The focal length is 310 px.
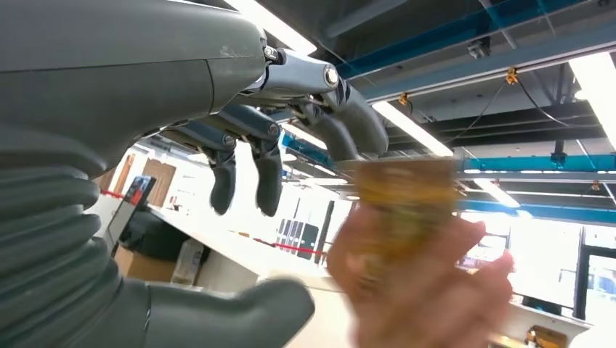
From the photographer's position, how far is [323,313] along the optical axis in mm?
399
